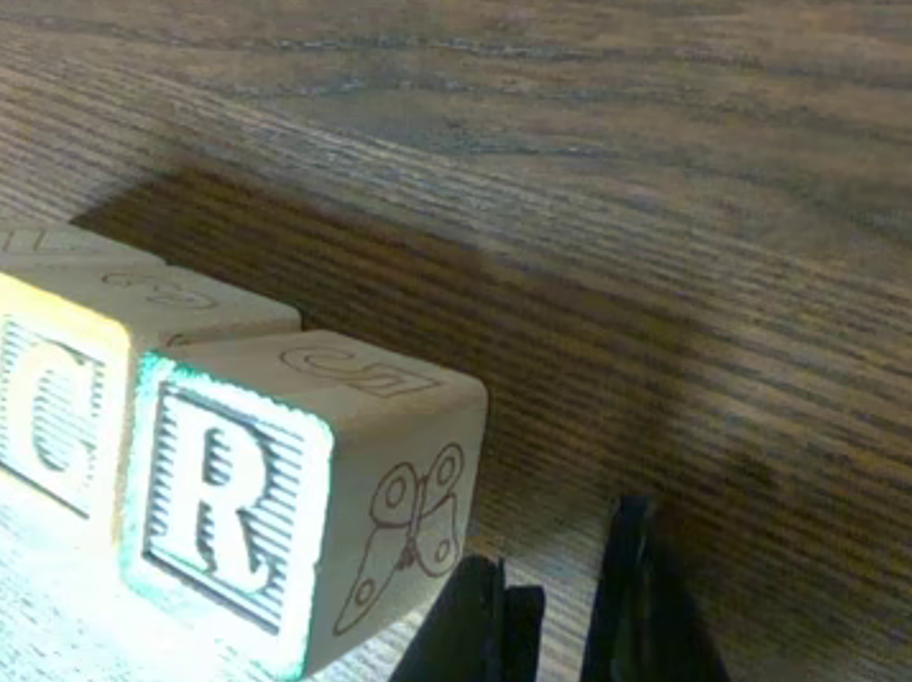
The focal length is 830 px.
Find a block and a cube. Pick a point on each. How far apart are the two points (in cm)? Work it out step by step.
Block: pixel (307, 432), depth ≈ 8.4 cm
Cube: pixel (75, 323), depth ≈ 10.2 cm
Difference in the image plane ≈ 3.5 cm
Depth difference = 10.2 - 8.4 = 1.8 cm
Straight-line distance = sqrt(difference in the image plane^2 + depth difference^2) = sqrt(3.5^2 + 1.8^2) = 3.9 cm
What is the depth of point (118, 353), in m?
0.099
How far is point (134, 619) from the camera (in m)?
0.146
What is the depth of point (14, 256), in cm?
11.7
